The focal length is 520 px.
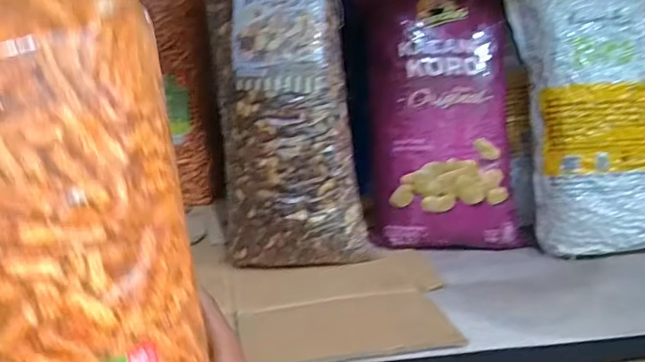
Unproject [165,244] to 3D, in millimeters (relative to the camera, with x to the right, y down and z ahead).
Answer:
(-79, 31, 250)

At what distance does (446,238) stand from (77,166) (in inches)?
24.01

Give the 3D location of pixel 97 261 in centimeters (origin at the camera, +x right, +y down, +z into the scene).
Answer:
(-9.8, 3.5, 21.7)

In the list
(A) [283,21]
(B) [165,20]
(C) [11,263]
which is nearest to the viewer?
(C) [11,263]

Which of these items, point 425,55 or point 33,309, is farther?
point 425,55

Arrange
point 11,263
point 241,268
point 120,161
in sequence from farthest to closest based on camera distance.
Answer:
point 241,268
point 120,161
point 11,263

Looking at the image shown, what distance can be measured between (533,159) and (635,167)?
123mm

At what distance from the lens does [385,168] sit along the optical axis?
777 millimetres

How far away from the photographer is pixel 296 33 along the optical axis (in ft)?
2.132

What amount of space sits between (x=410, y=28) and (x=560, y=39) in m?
0.195

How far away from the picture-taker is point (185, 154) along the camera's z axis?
896 mm

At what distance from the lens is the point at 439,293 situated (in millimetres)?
640

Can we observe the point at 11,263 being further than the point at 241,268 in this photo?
No

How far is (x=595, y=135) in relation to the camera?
74.4 centimetres

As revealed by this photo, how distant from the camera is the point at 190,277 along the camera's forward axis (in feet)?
0.889

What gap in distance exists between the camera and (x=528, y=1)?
77.1cm

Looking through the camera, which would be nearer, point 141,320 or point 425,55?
point 141,320

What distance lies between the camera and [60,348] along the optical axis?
8.10 inches

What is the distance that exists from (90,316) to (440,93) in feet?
2.050

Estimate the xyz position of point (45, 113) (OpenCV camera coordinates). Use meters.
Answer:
(-0.119, -0.029, 0.207)

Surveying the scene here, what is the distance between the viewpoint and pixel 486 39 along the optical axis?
2.524 feet

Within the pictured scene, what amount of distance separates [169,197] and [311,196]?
1.376 ft

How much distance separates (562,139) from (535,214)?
11.5 cm
